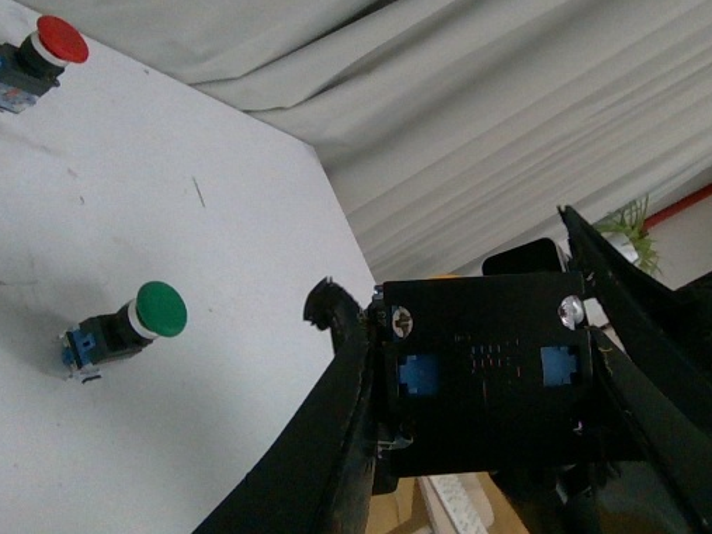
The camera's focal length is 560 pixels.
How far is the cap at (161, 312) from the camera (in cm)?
35.3
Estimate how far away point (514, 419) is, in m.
0.084
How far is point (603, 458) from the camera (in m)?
0.082
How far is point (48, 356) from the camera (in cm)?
34.3
